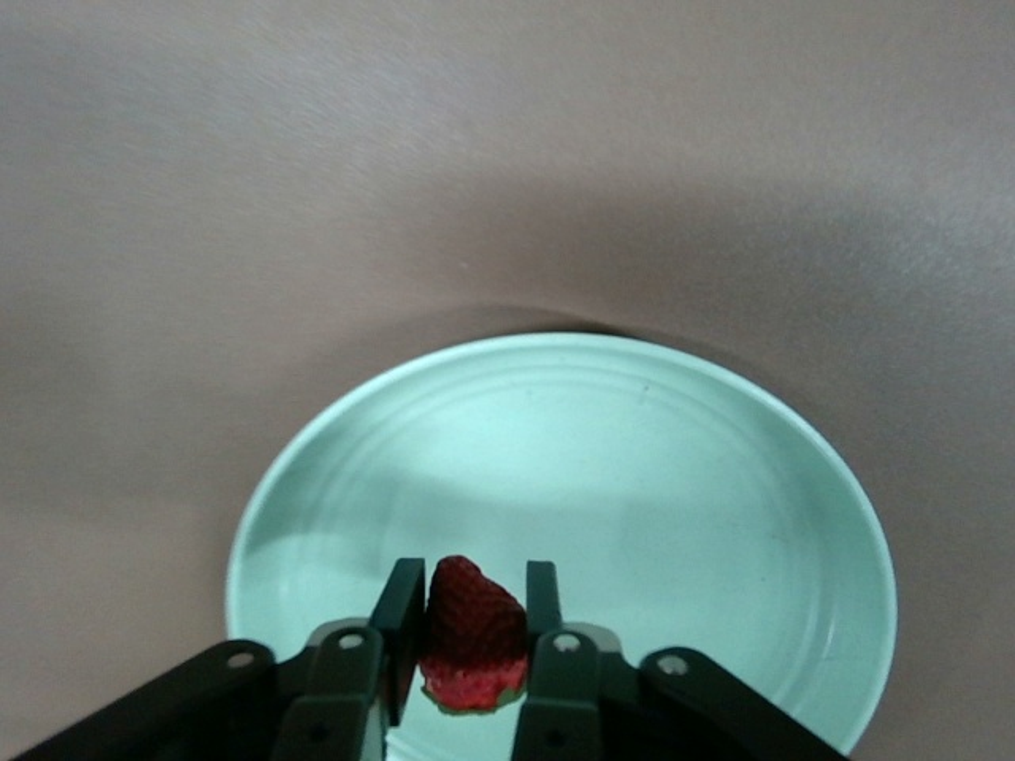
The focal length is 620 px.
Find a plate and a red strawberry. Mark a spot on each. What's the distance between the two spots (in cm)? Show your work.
Plate: at (666, 476), depth: about 18.6 cm
Red strawberry: at (471, 634), depth: about 14.2 cm
Difference across the image: about 6.4 cm
Depth difference = 18.6 - 14.2 = 4.4 cm
Total distance = sqrt(difference across the image^2 + depth difference^2) = sqrt(6.4^2 + 4.4^2) = 7.8 cm
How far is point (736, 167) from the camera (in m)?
0.164
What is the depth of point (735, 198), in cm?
16.7
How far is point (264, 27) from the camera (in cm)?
15.8
